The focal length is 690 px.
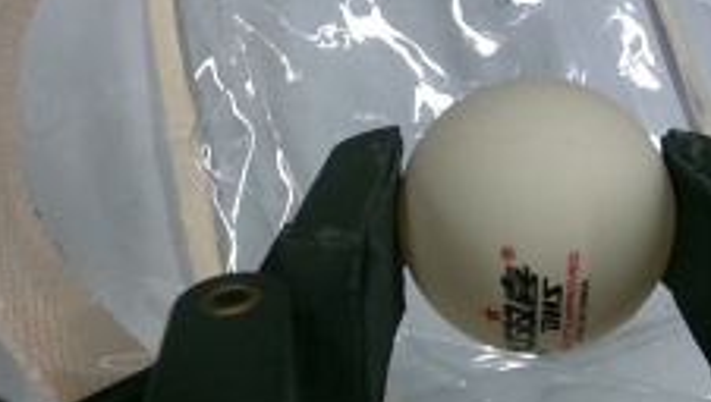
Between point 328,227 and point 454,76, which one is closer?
point 328,227

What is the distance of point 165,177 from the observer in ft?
0.917

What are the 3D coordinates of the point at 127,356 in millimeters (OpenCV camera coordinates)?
(-40, 28, 136)

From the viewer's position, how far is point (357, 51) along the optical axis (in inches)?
11.97

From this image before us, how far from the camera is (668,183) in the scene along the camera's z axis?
0.085 m

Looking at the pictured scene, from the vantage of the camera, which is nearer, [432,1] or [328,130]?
[328,130]

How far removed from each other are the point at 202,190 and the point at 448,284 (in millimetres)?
205

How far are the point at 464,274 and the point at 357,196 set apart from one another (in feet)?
0.052

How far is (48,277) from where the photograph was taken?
140 mm

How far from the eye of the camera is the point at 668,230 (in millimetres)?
83

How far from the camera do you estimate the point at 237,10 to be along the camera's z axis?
0.301 m

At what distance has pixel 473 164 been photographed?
84 mm

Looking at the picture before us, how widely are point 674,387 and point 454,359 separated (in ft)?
0.326

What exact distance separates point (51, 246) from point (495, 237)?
0.102 m

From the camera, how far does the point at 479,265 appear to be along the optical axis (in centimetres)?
8.1

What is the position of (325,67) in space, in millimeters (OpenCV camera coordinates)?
(-12, -58, 300)

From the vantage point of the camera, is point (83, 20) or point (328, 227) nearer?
point (328, 227)

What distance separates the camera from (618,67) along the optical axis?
32.1cm

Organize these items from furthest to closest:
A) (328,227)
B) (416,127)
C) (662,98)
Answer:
(662,98) > (416,127) > (328,227)

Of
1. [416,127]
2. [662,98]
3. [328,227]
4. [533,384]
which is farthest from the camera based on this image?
[662,98]

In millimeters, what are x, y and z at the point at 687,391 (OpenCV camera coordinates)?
(144, 83, 284)

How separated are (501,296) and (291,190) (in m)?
0.208

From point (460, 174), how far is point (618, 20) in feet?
0.940
